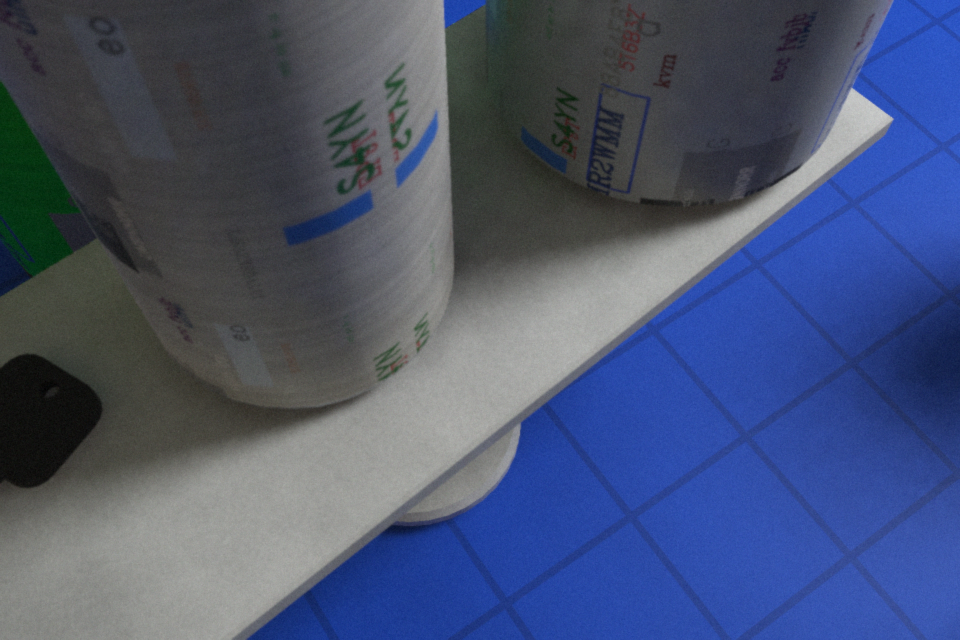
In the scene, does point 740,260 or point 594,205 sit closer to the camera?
point 594,205

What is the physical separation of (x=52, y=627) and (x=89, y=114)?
10.5 cm

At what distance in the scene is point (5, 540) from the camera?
188mm

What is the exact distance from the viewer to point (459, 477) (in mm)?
286

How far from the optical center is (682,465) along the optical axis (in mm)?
297

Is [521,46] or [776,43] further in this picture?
[521,46]

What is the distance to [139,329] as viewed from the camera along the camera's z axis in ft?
0.691

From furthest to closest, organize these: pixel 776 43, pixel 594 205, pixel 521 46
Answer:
pixel 594 205, pixel 521 46, pixel 776 43

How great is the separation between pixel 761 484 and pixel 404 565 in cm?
10.9

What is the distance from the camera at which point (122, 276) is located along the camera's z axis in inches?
6.81

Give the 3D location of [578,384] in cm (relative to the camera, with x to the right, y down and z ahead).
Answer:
(3.1, 2.0, 31.0)

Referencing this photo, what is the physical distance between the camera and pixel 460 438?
199 millimetres

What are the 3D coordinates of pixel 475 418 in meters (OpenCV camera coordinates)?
(-0.001, 0.020, 0.201)

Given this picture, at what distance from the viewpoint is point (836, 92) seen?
0.203 m

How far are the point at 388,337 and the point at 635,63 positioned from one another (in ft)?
0.228

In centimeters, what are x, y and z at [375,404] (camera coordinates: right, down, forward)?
(-2.2, 1.7, 20.2)

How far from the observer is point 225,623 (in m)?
0.181

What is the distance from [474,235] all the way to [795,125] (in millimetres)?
72

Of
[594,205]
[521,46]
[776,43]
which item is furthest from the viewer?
[594,205]

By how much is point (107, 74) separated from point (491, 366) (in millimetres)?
110

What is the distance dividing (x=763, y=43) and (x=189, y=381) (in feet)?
0.429

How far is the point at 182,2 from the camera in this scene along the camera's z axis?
105 mm
